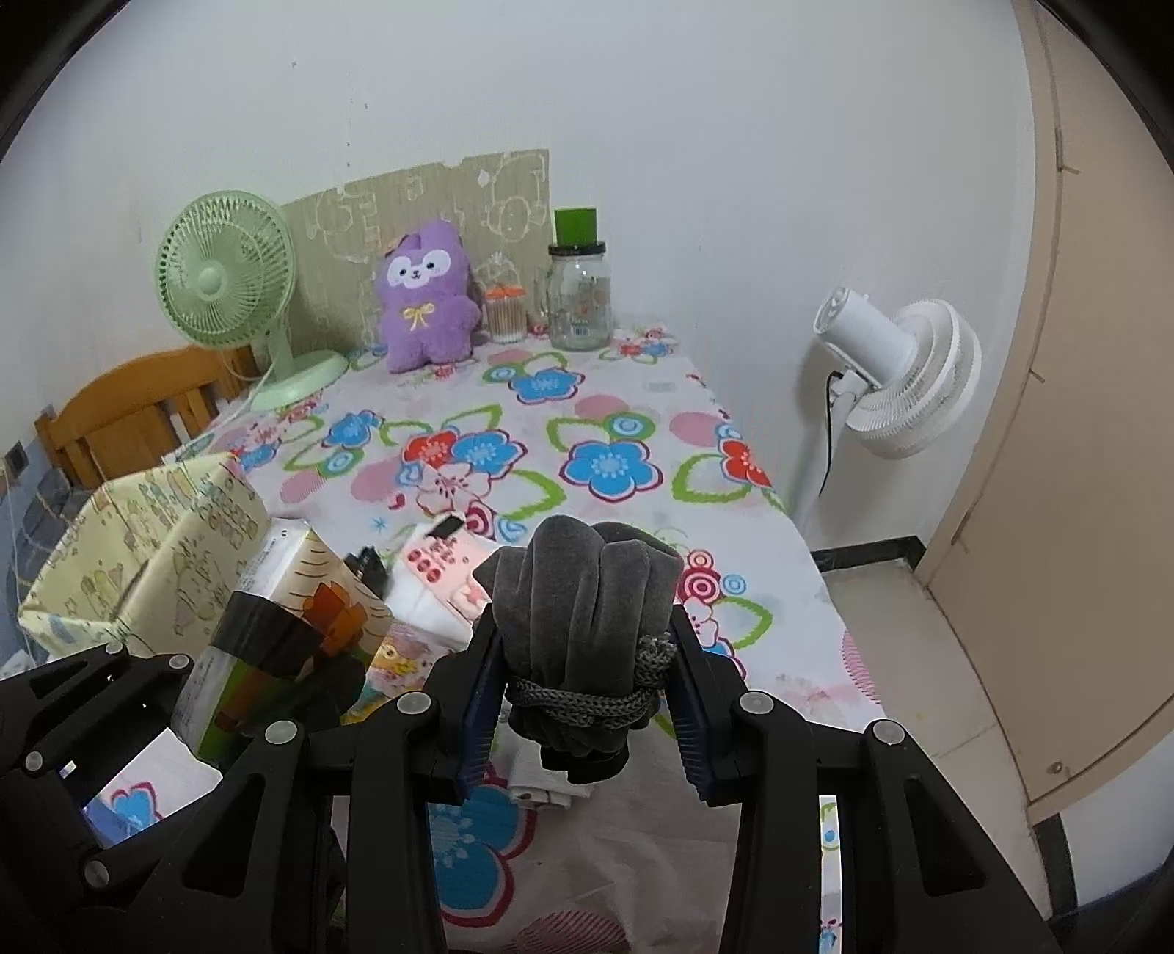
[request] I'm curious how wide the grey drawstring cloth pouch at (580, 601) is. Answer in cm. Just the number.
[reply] 3.9
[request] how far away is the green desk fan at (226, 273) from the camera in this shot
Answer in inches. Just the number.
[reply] 14.1
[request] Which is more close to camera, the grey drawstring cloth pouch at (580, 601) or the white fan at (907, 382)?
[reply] grey drawstring cloth pouch
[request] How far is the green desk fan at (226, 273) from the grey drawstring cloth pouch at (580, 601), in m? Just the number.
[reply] 0.580
